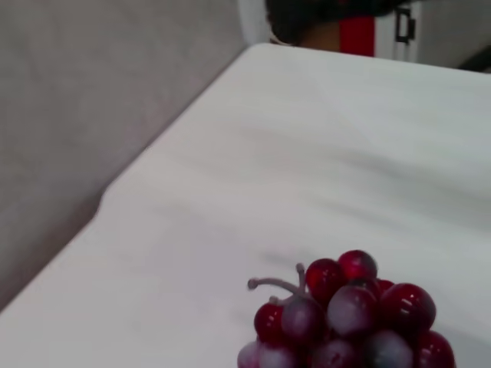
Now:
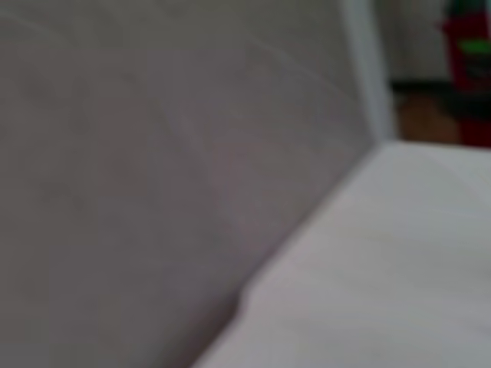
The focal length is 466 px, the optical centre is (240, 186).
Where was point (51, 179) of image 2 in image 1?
out of view
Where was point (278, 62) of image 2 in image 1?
out of view
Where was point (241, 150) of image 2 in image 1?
[108, 50]
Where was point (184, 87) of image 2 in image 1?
out of view
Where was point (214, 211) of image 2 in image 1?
[82, 115]
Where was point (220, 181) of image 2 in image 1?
[86, 83]
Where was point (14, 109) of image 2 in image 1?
out of view
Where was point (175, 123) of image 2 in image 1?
[26, 19]
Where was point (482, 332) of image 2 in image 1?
[325, 220]
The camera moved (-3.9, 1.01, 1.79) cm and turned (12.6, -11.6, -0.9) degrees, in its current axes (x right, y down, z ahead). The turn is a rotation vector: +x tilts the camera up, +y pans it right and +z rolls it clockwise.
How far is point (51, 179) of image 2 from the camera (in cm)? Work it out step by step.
Same point in image 1: out of view, so can't triangulate
Depth by eye ~ 43.5 cm
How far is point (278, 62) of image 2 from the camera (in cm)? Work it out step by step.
Same point in image 1: out of view, so can't triangulate
Depth by eye ~ 61.7 cm
